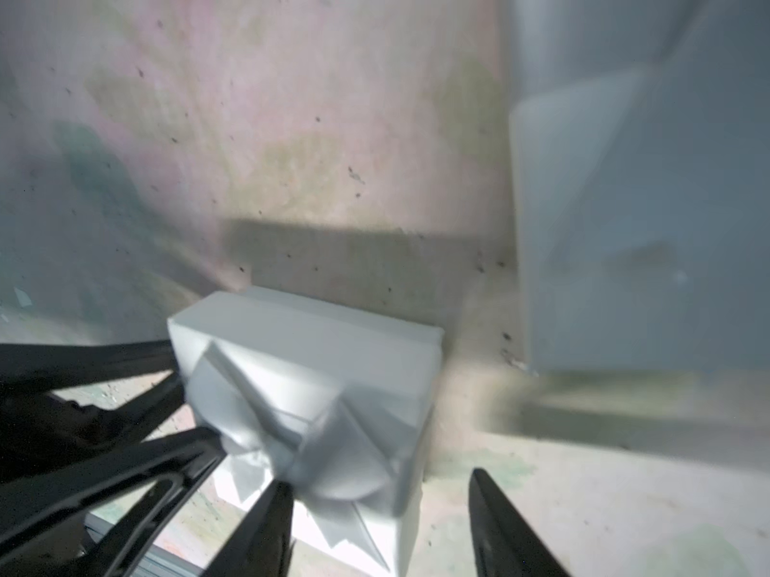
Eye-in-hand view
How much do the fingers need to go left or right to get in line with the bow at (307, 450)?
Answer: Left by 17 millimeters.
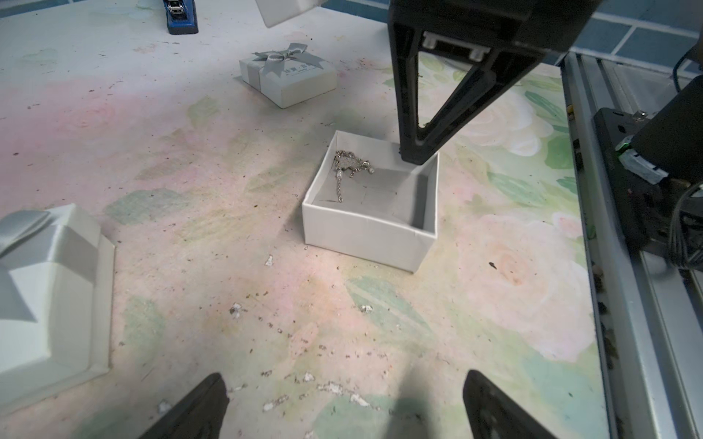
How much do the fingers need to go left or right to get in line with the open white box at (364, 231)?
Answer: Right by 11 millimeters.
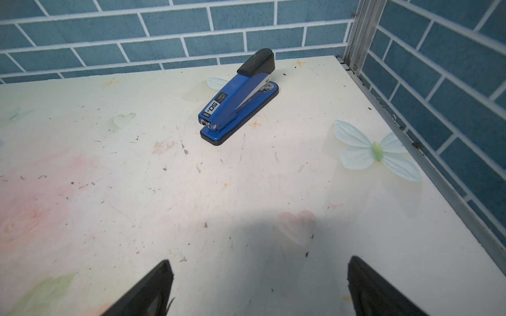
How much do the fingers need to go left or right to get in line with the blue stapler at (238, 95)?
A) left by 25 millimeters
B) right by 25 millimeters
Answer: A) left by 25 millimeters
